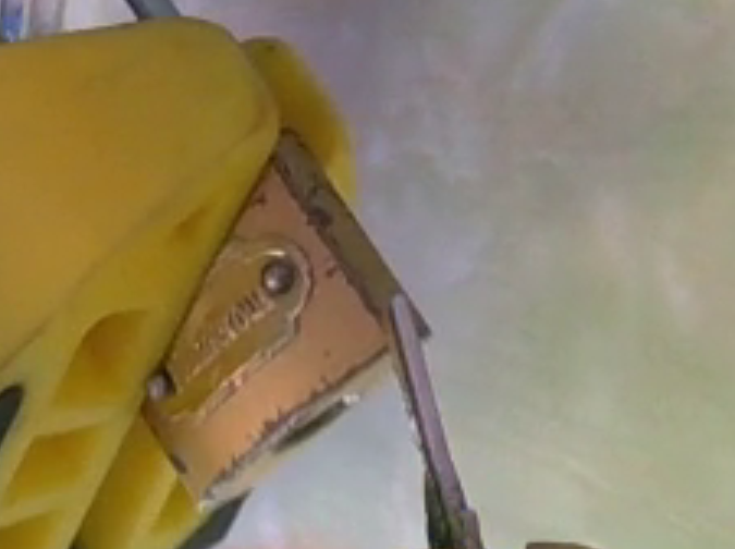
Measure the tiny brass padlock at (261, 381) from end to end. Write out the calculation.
Real size ≈ 3.2 cm
Edge pixels: (197, 499), (353, 215)
Size in the image = √((353 - 197)² + (499 - 215)²) = 324 px
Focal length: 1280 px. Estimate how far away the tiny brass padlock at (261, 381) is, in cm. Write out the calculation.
Distance from the camera = focal length · real size / size in the image = 1280 · 3.2 / 324 = 12.6 cm
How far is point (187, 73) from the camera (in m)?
0.120
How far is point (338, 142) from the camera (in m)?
0.133
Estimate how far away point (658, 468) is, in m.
0.148
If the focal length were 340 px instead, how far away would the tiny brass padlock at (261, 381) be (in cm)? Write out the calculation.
Distance from the camera = focal length · real size / size in the image = 340 · 3.2 / 324 = 3.4 cm
